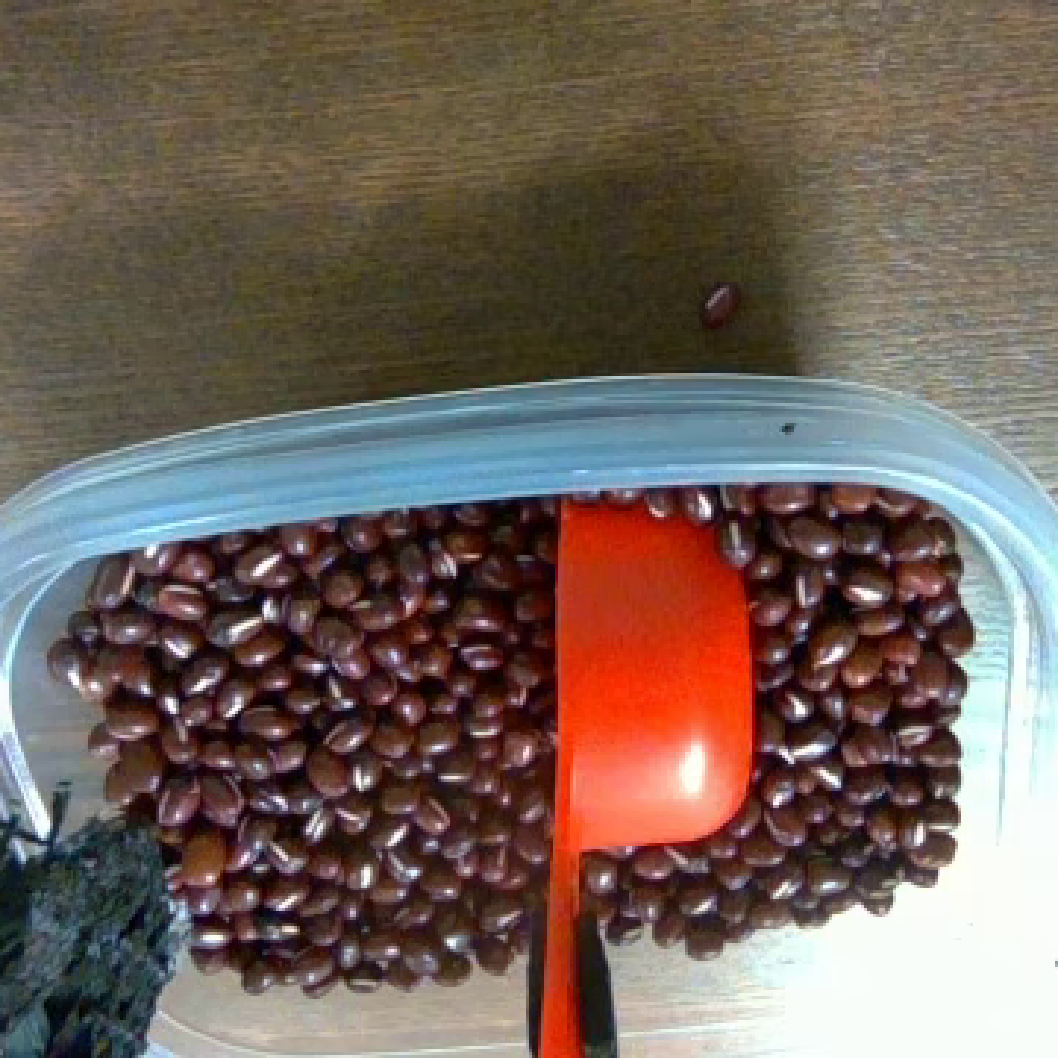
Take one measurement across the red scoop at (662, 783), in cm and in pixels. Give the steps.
Physical span ~ 3.0 cm
Endpoints: (557, 780), (751, 787)
Span in pixels = sqrt((751 - 557)**2 + (787 - 780)**2) = 194 px
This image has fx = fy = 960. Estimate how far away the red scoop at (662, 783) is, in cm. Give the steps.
Distance = focal length * physical span / span in pixels = 960 * 3.0 / 194 = 14.8 cm
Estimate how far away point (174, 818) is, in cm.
15.1
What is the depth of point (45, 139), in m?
0.17
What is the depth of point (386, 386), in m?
0.18
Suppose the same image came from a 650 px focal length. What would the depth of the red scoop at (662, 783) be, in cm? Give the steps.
Distance = focal length * physical span / span in pixels = 650 * 3.0 / 194 = 10.1 cm
